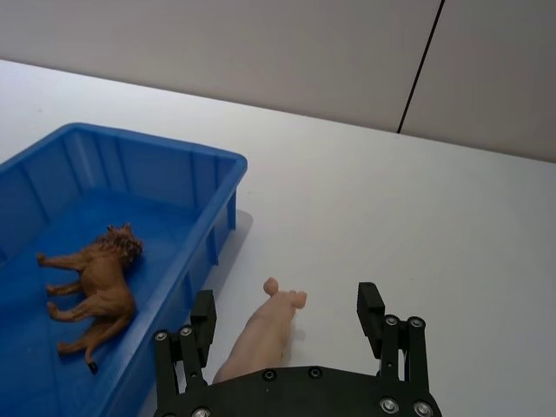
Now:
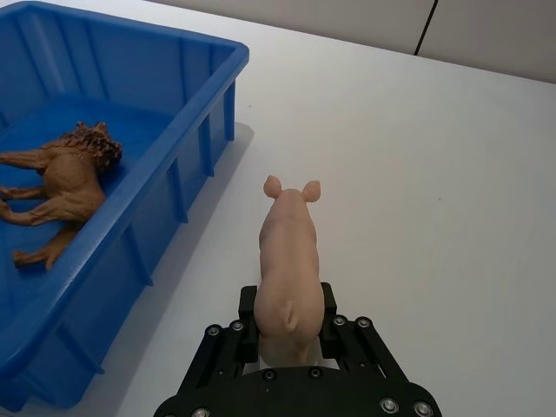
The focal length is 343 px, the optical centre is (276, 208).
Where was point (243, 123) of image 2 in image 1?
[243, 211]
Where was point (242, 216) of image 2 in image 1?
[242, 301]
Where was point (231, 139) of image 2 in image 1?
[233, 228]
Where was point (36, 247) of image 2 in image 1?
[73, 335]
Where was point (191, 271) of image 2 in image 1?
hidden
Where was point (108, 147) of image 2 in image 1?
[132, 246]
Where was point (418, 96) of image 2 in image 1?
[398, 176]
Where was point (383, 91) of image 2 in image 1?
[367, 172]
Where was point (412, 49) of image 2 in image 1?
[395, 127]
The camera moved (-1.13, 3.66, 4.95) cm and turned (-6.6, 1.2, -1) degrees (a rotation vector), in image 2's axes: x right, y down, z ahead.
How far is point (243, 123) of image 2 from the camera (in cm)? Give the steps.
Same point in image 1: (243, 211)
Lens distortion: small
Corrected for the turn = (243, 211) rotated by (6.6, -1.2, 1) degrees = (236, 171)
Disparity in y = 171 - 123 = 48 px
Pixels from centre = 171 - 208 = -37 px
Depth = (focal length * move down - pixels from centre * move ahead) / disparity = (343 * 3.66 - (-37) * 4.95) / 48 = (1255.38 - (-183.15)) / 48 = 1438.53 / 48 = 30.0 cm
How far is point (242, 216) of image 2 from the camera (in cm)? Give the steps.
Same point in image 1: (242, 301)
Lens distortion: small
Corrected for the turn = (242, 301) rotated by (6.6, -1.2, 1) degrees = (234, 259)
Disparity in y = 259 - 216 = 43 px
Pixels from centre = 259 - 208 = 51 px
Depth = (focal length * move down - pixels from centre * move ahead) / disparity = (343 * 3.66 - 51 * 4.95) / 43 = (1255.38 - 252.45) / 43 = 1002.93 / 43 = 23.3 cm
